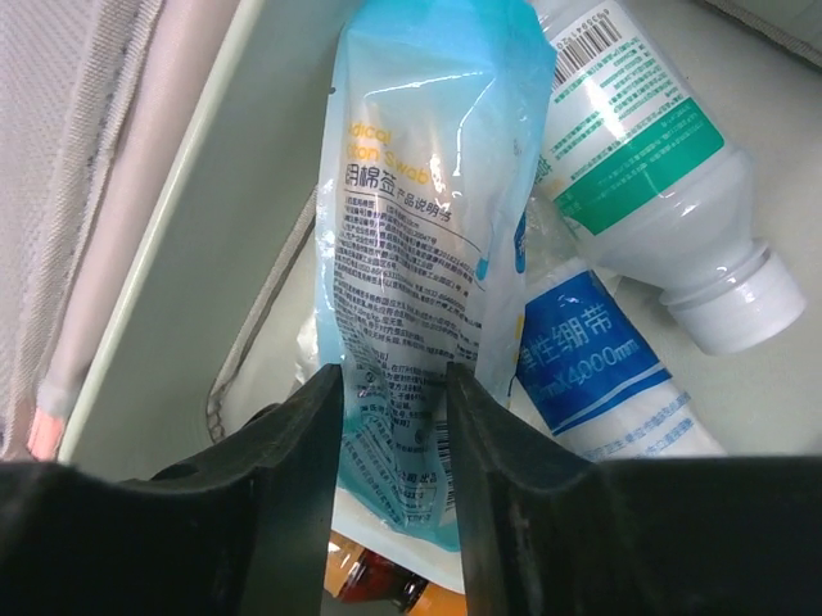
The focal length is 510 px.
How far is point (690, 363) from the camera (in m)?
0.168
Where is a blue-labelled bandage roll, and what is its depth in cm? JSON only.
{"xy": [591, 359], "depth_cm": 12.5}
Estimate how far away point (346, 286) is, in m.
0.122
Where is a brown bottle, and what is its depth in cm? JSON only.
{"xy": [385, 584], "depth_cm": 16.7}
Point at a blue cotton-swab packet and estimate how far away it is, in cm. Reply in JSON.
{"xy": [411, 193], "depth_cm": 11.6}
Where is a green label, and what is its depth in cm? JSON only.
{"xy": [642, 141], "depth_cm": 11.7}
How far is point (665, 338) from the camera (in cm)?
17.0
